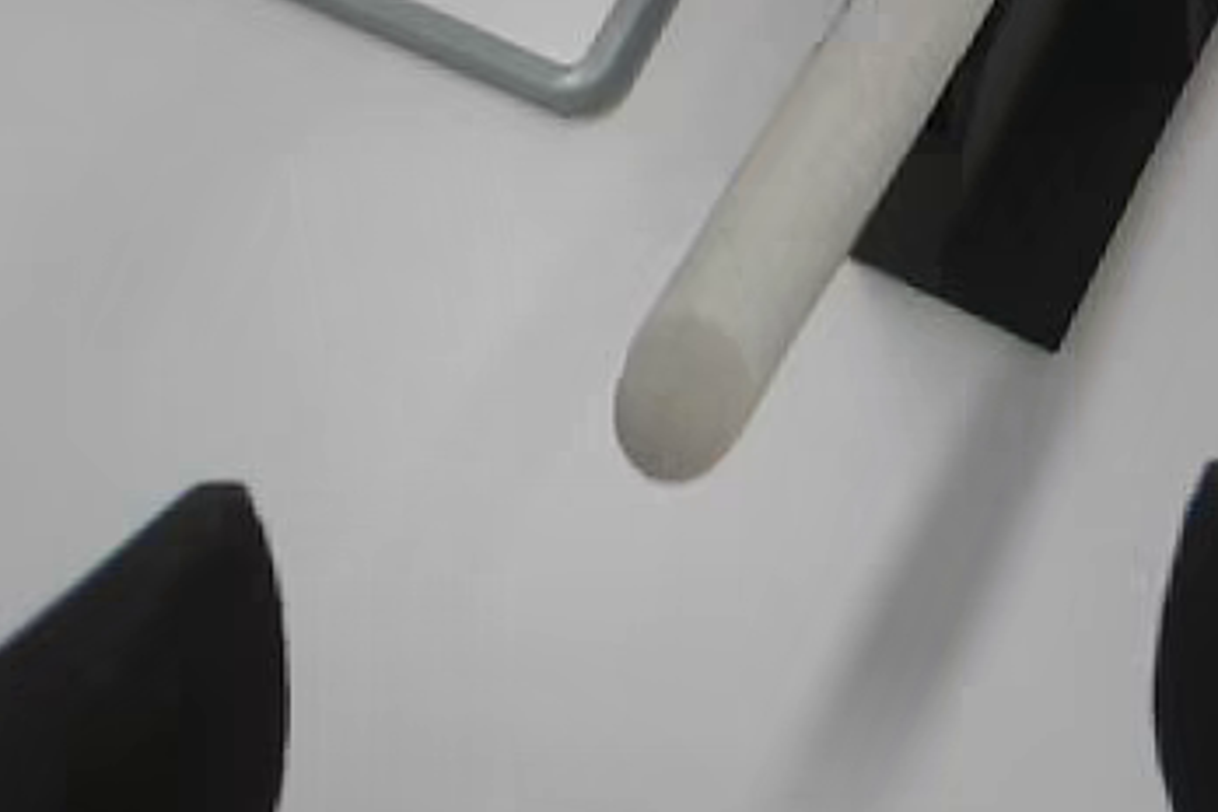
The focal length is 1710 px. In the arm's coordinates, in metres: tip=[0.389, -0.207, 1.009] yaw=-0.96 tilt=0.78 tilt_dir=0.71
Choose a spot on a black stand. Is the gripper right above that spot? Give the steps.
Black stand: pixel (1107, 8)
Going straight down, the gripper lands at: (821, 792)
Gap right in the picture: about 0.070 m
Gap up in the picture: about 0.166 m
Picture right, in the arm's axes = (cos(yaw), sin(yaw)) = (cos(-0.96), sin(-0.96)) = (0.574, -0.819)
Picture up, in the arm's axes = (-sin(yaw), cos(yaw)) = (0.819, 0.574)
Move = gap right * picture right + gap up * picture up = 0.070 * (0.574, -0.819) + 0.166 * (0.819, 0.574) = (0.176, 0.038) m
Target = tip + move = (0.389, -0.207) + (0.176, 0.038) = (0.565, -0.169) m
Length of the move = sqrt(0.176^2 + 0.038^2) = 0.180 m
Lined up (within 0.02 m)? 0.180 >= 0.02, so no
